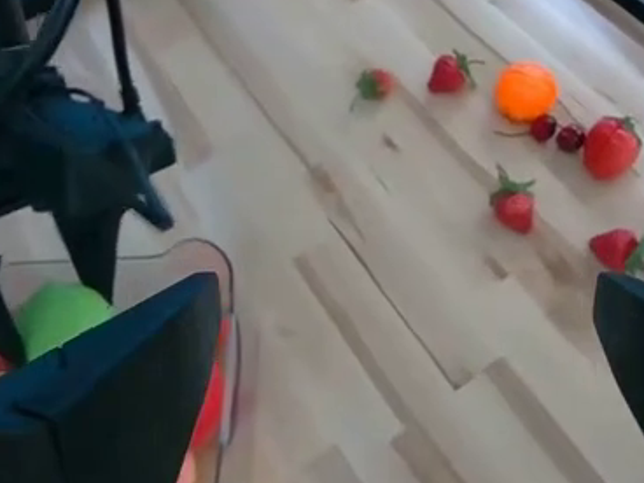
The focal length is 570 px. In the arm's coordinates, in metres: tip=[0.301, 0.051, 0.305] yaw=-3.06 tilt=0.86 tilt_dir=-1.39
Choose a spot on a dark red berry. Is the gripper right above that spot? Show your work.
Dark red berry: pixel (573, 137)
Going straight down, the gripper lands at: (438, 443)
Offset right in the image ≈ 0.126 m
Offset up in the image ≈ 0.236 m
Image right, in the arm's axes = (cos(yaw), sin(yaw)) = (cos(-3.06), sin(-3.06)) = (-0.997, -0.082)
Image up, in the arm's axes = (-sin(yaw), cos(yaw)) = (0.082, -0.997)
Move = offset right · image right + offset up · image up = 0.126 · (-0.997, -0.082) + 0.236 · (0.082, -0.997) = (-0.106, -0.246) m
Goal = tip + move = (0.301, 0.051) + (-0.106, -0.246) = (0.195, -0.195) m
Length of the move = √((-0.106)² + (-0.246)²) = 0.268 m
Lined up (within 0.02 m)? 0.268 ≥ 0.02, so no
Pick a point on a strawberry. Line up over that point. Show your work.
Strawberry: pixel (448, 79)
Going straight down, the gripper lands at: (438, 443)
Offset right in the image ≈ 0.026 m
Offset up in the image ≈ 0.299 m
Image right, in the arm's axes = (cos(yaw), sin(yaw)) = (cos(-3.06), sin(-3.06)) = (-0.997, -0.082)
Image up, in the arm's axes = (-sin(yaw), cos(yaw)) = (0.082, -0.997)
Move = offset right · image right + offset up · image up = 0.026 · (-0.997, -0.082) + 0.299 · (0.082, -0.997) = (-0.001, -0.300) m
Goal = tip + move = (0.301, 0.051) + (-0.001, -0.300) = (0.300, -0.249) m
Length of the move = √((-0.001)² + (-0.300)²) = 0.300 m
Lined up before the move (within 0.02 m)? 0.300 ≥ 0.02, so no
